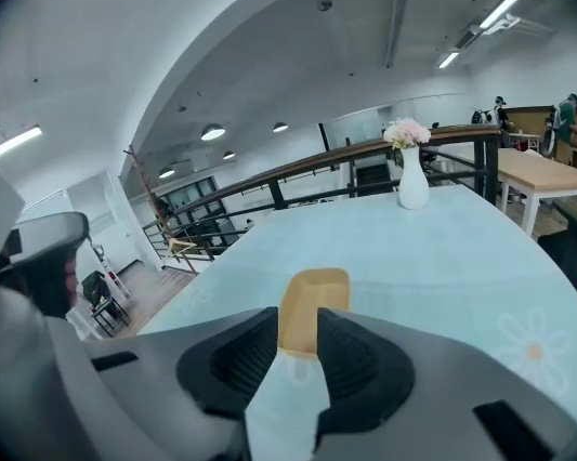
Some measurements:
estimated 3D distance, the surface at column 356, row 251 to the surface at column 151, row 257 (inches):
153
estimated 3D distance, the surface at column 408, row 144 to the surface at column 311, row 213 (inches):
19
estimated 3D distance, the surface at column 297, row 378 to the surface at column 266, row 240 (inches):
19
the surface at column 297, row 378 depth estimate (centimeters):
19
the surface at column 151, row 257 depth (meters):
2.82
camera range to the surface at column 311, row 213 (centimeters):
75
